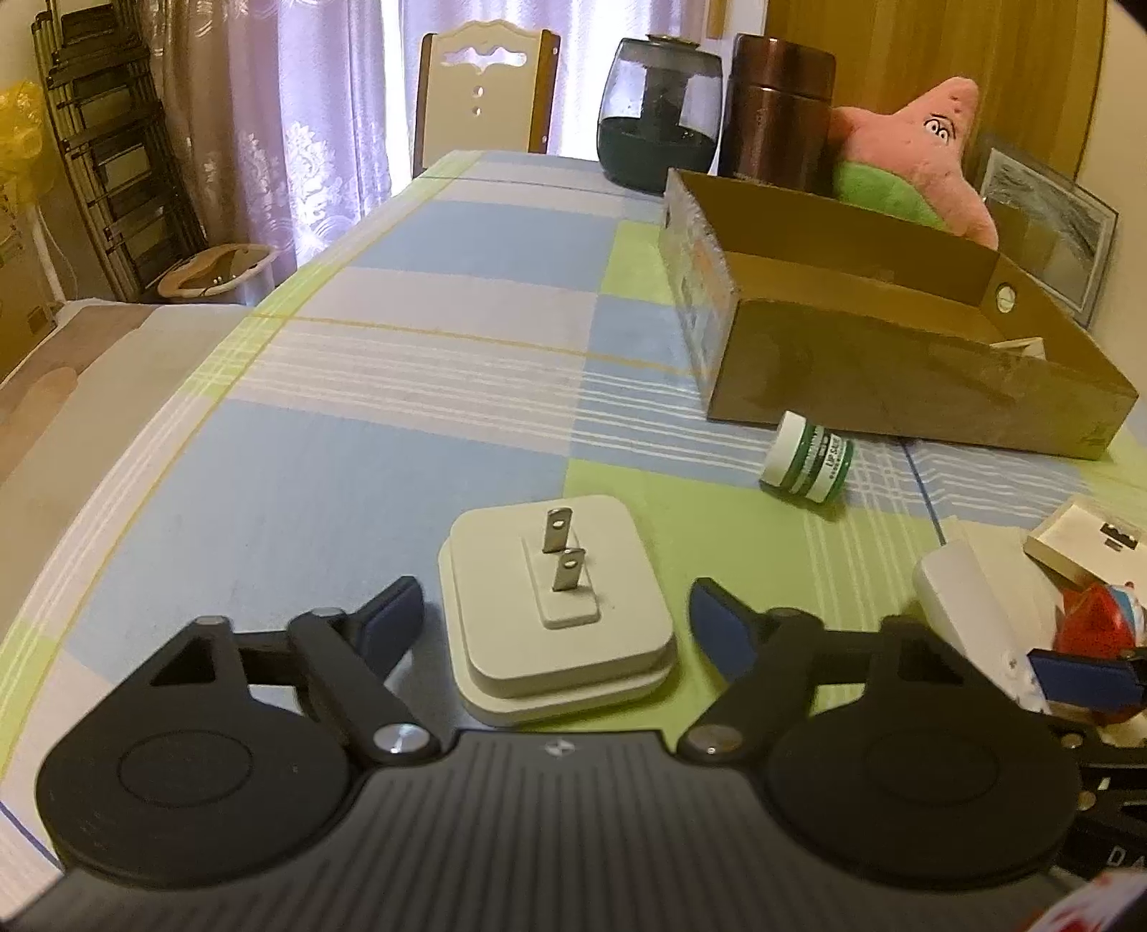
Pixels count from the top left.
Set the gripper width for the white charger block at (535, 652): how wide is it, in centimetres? 6.0 centimetres
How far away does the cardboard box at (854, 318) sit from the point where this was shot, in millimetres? 193 millimetres
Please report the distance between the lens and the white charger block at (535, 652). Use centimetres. 12.8 centimetres
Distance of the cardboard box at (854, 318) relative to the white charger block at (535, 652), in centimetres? 17.8 centimetres
